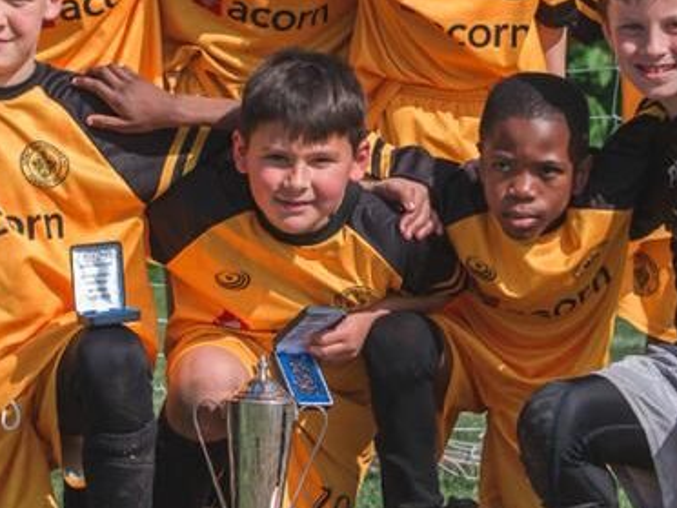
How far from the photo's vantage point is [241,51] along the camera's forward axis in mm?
4933

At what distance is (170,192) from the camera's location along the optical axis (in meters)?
4.52

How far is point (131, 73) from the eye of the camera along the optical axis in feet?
14.8

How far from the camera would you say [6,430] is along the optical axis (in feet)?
14.4

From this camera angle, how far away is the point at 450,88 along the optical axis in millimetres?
4880

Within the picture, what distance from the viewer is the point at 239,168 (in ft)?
14.6

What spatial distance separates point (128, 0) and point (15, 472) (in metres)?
1.03

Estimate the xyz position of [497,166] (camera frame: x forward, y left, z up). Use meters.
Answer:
(4.35, -0.29, 0.16)

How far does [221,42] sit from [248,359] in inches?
31.0

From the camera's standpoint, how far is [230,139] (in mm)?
4511

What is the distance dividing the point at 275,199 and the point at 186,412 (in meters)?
0.42

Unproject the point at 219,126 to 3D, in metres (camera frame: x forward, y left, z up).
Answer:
(4.51, 0.22, 0.24)

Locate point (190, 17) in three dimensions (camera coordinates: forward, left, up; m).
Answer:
(4.95, 0.30, 0.49)

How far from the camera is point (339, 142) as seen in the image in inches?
171

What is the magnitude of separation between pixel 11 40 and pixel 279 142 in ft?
1.73

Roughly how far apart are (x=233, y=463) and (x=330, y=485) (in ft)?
1.28

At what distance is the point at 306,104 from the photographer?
4.30 metres

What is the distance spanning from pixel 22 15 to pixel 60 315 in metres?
0.56
